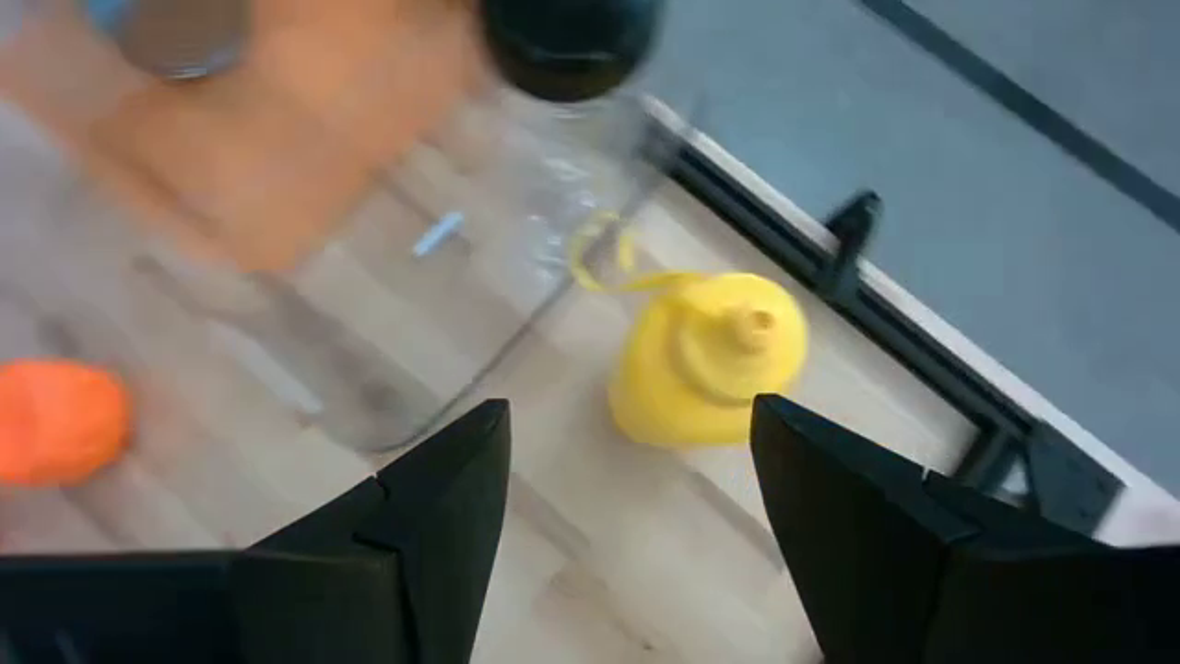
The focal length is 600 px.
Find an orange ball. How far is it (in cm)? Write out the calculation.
Pixel: (63, 399)
Opposite edges: (65, 360), (65, 482)
Span in pixels = 482 - 360 = 122 px
True span ~ 6.7 cm
Distance from the camera = focal length * true span / span in pixels = 600 * 6.7 / 122 = 33.0 cm
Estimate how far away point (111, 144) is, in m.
0.405
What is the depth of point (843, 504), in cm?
7.6
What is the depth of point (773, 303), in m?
0.205
